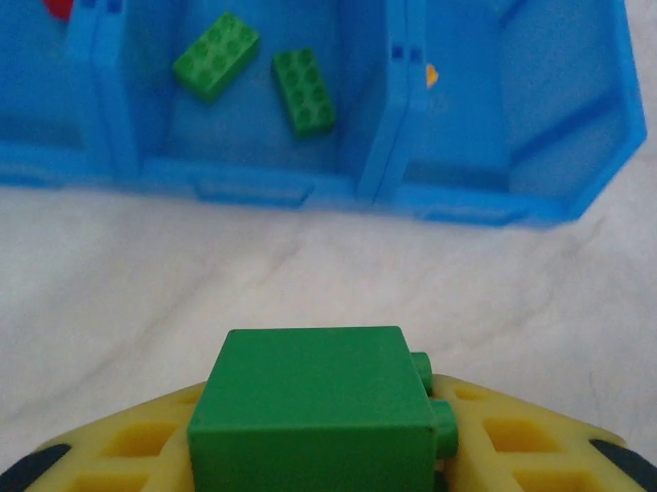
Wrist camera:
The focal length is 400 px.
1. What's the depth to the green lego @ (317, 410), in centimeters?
6.5 centimeters
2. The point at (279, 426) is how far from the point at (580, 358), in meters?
0.345 meters
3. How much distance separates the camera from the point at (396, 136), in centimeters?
22.1 centimeters
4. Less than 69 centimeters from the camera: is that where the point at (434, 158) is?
Yes
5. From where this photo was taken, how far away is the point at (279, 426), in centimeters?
6.1 centimeters
